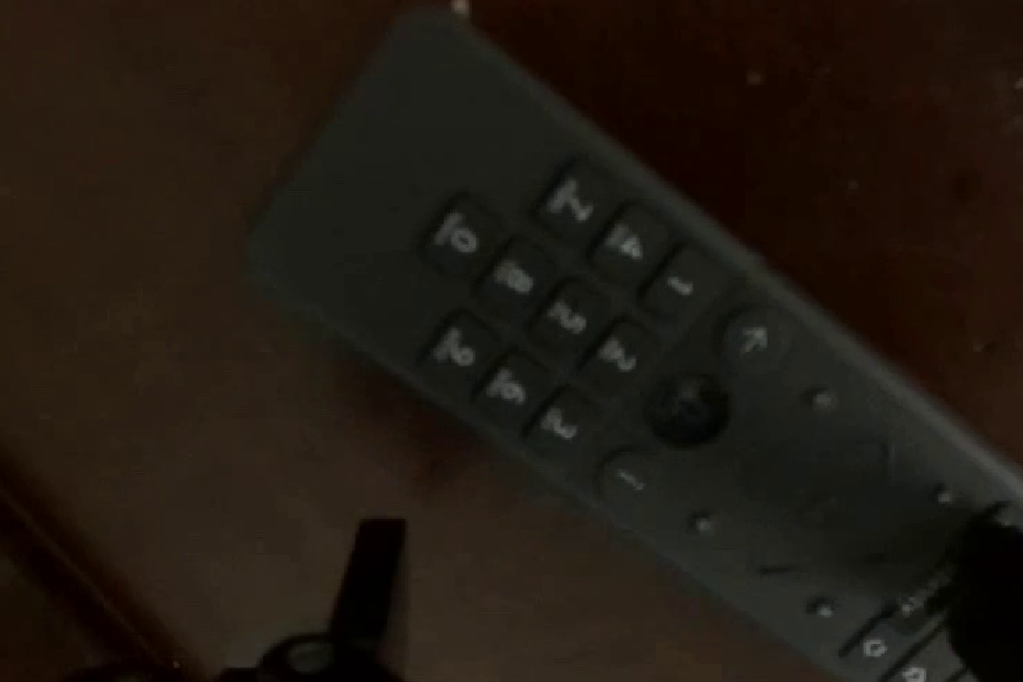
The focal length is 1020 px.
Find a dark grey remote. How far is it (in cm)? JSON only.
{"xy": [473, 233], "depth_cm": 13.7}
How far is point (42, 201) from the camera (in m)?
0.17
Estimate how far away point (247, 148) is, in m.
0.16
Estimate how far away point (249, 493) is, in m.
0.18
